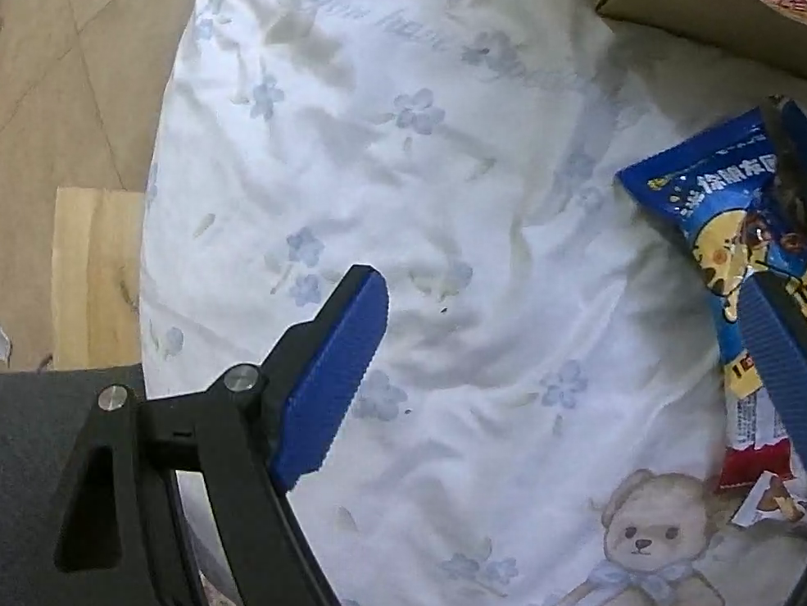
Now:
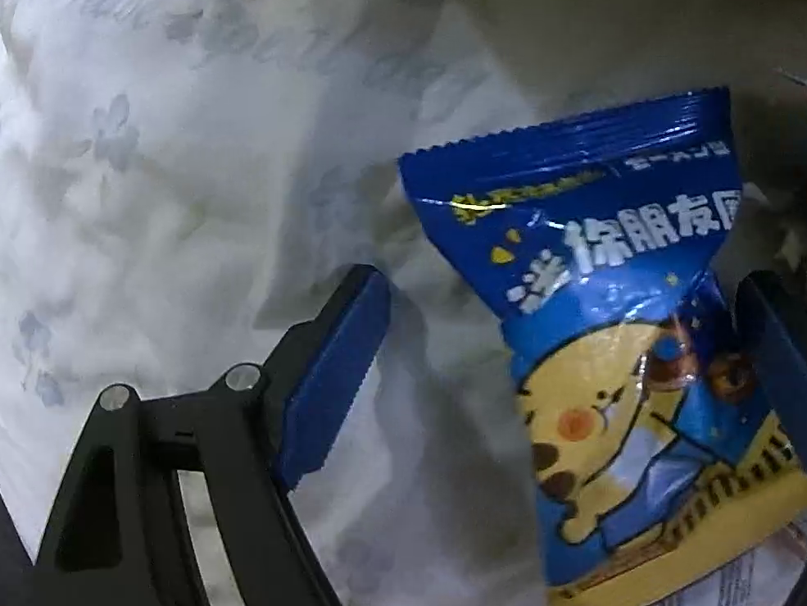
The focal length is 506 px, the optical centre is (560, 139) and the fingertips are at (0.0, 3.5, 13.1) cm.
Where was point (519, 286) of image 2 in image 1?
[684, 208]
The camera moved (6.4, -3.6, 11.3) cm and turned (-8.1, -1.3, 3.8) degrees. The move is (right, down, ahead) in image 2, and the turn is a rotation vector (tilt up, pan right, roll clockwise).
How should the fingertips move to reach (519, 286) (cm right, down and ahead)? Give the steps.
Same point in image 1: (684, 208)
Lens distortion: small
Corrected for the turn = (684, 208) rotated by (8.1, 1.3, -3.8) degrees = (697, 128)
Disparity in x = 697 - 519 = 178 px
Pixels from centre = 697 - 560 = 137 px
Depth = (focal length × move right - pixels from centre × move ahead) / disparity = (506 × 6.4 - 137 × 11.3) / 178 = (3238.4 - 1548.1) / 178 = 1690.3 / 178 = 9.5 cm
Right of the camera = (x - centre x) × depth / focal length = (519 - 560) × 9.5 / 506 = -0.8 cm
Down from the camera = (y - centre y) × depth / focal length = (286 - 139) × 9.5 / 506 = 2.8 cm
From the fingertips = (right, down, depth) - fingertips = (-0.8, 2.8, 9.5) - (0.0, 3.5, 13.1) = (-0.8, -0.7, -3.6) cm
Between the fingers? maybe
